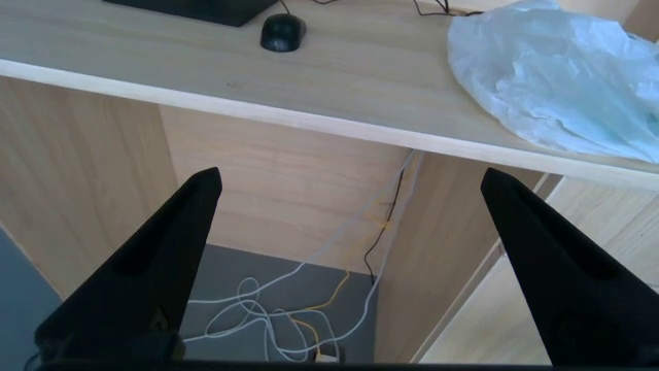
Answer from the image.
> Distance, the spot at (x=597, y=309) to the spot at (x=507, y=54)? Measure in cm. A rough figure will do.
~33cm
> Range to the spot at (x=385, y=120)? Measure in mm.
~313mm
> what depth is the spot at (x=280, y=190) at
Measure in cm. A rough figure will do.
~104cm
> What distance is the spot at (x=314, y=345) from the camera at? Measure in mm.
~1084mm
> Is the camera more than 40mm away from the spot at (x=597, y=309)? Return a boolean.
true
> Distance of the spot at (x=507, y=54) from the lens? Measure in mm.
~338mm
